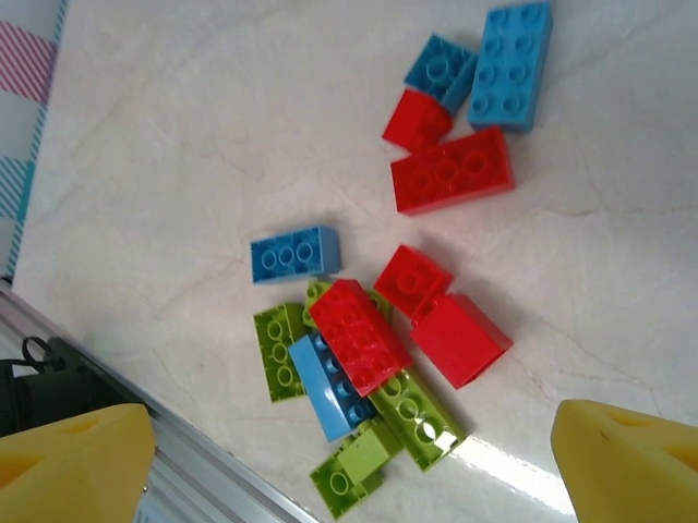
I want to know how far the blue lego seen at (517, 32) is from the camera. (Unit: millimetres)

The depth is 225 millimetres.

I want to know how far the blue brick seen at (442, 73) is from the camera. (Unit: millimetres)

The depth is 250 millimetres.

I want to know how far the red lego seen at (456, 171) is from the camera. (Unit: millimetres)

The depth is 236 millimetres.

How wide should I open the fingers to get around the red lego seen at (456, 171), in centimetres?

Best guess: 3.4 centimetres.

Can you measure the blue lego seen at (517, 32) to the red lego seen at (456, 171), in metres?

About 0.079 metres.

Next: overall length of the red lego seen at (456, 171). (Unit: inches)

Probably 2.5 inches.

